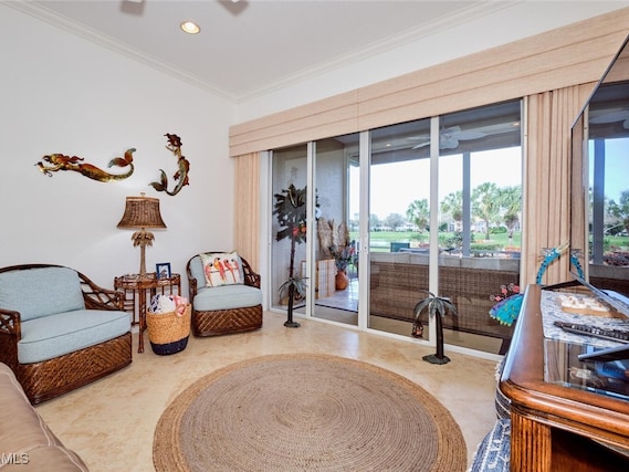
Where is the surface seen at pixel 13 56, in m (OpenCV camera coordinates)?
(-2.45, -1.46, 2.34)

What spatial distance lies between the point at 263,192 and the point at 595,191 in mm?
3369

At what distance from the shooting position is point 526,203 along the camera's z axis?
7.80 feet

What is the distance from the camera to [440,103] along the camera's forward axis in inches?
105

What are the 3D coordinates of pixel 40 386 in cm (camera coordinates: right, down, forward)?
(-173, 95, 182)

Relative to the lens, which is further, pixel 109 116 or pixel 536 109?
pixel 109 116

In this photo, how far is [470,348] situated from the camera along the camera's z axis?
8.91ft

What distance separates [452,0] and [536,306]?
2453 mm

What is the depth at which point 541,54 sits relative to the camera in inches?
89.7

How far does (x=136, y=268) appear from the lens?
10.4ft

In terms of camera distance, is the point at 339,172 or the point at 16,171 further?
the point at 339,172

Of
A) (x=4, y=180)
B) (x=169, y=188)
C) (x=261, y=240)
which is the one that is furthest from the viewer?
(x=261, y=240)

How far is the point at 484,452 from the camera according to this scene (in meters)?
0.97

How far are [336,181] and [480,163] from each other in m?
1.53

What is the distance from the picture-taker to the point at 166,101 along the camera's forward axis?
3.41m

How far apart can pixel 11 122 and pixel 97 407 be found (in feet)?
7.67

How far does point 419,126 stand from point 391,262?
140 centimetres

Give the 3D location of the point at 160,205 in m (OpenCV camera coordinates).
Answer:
(-1.78, -0.36, 3.37)

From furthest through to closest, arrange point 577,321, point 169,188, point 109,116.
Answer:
point 169,188, point 109,116, point 577,321

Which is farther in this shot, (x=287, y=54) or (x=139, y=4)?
(x=287, y=54)

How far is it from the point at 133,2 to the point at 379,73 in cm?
226

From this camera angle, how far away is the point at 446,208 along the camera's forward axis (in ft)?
9.23

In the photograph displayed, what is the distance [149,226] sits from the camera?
2.74m
